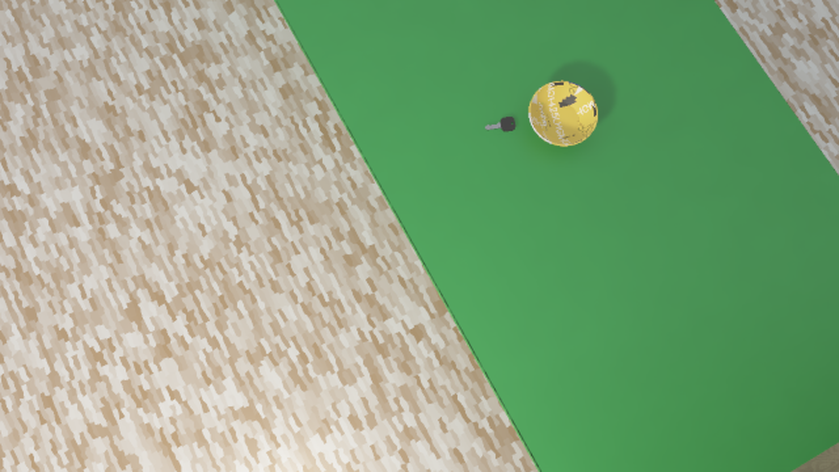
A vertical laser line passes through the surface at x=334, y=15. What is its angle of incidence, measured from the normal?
~0°.
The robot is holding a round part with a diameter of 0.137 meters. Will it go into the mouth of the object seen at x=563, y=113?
No.
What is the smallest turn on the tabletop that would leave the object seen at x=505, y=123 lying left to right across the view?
~9°.
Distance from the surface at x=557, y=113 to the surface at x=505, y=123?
~0.073 meters.
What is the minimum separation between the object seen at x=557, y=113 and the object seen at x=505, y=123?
~0.025 meters.
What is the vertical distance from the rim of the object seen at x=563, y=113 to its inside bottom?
~0.025 meters.
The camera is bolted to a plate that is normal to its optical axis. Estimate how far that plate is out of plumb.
~78°.
